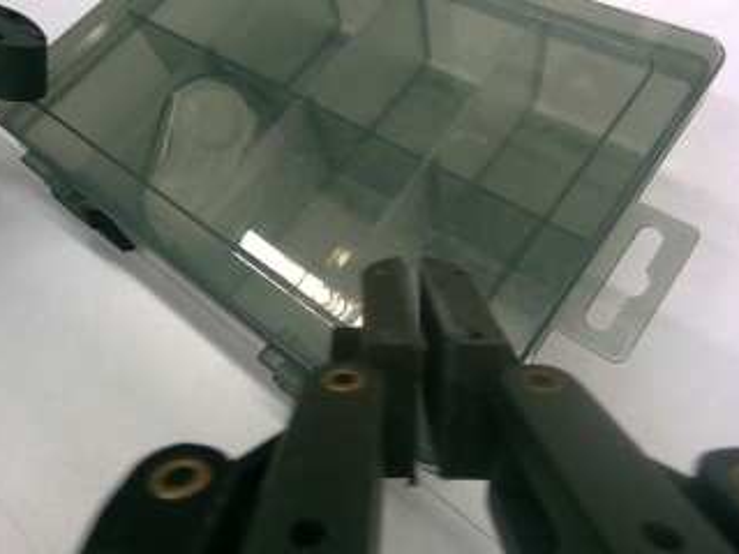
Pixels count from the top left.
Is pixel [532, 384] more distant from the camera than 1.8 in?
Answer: yes
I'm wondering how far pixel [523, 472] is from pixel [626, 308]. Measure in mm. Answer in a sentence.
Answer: A string stretched from pixel [626, 308] to pixel [523, 472] would measure 75 mm.
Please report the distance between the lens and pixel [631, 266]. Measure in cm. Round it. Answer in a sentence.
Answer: From the viewpoint of this photo, pixel [631, 266] is 13 cm away.
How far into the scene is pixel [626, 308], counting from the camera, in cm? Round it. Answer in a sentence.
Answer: Pixel [626, 308] appears at a camera distance of 12 cm.
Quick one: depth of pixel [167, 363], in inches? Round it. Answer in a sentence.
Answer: Pixel [167, 363] is at a depth of 7 in.
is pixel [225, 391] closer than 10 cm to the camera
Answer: no
